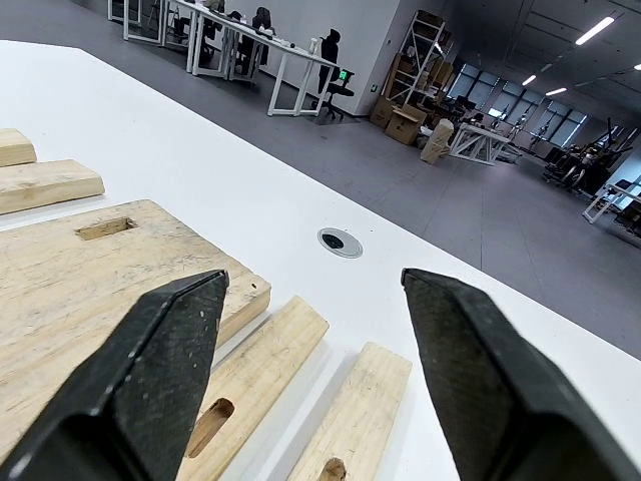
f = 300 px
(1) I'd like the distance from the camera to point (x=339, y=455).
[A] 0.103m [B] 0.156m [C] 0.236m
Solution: [B]
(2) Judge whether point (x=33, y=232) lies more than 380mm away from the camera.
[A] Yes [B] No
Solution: [B]
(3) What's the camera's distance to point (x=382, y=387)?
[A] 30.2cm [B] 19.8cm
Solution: [B]
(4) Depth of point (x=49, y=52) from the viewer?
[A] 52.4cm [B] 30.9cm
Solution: [A]
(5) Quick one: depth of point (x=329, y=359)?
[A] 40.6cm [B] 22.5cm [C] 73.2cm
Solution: [B]
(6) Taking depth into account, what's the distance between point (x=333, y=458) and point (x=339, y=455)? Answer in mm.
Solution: 4mm
